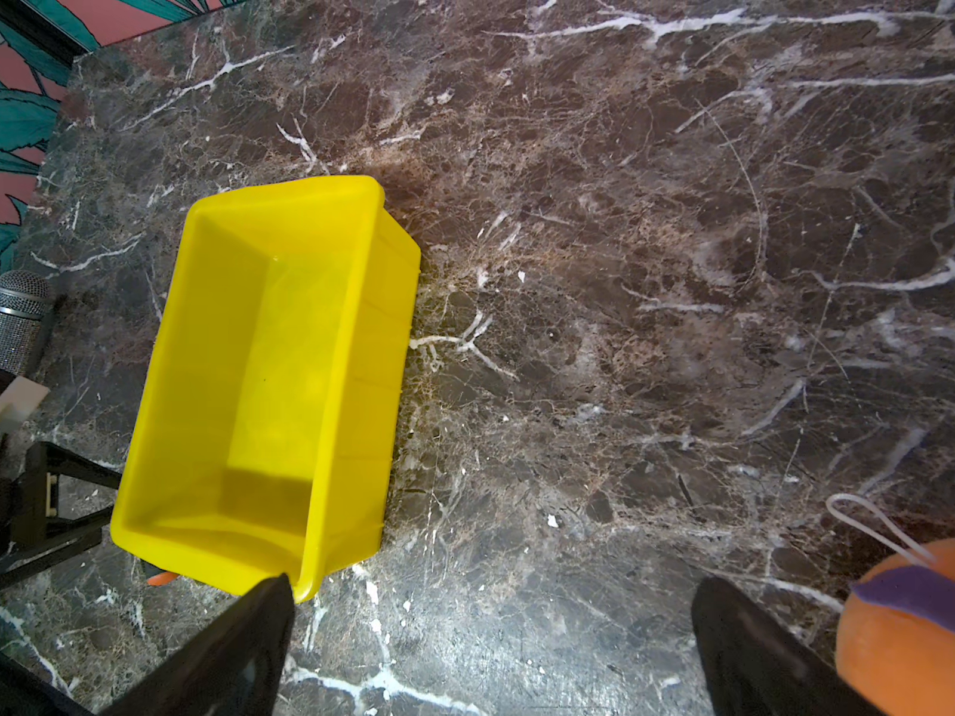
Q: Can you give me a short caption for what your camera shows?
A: Empty yellow bin on a marbled surface
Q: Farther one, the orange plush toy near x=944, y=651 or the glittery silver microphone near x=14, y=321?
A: The glittery silver microphone is the farther one.
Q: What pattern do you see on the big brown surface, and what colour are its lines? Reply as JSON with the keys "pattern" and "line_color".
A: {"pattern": "marble veining", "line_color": "white"}
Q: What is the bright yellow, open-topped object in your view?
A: It is an empty rectangular plastic bin.
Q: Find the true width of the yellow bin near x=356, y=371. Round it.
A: The yellow bin near x=356, y=371: about 18 cm.
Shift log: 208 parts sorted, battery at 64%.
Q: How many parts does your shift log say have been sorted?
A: 208 parts
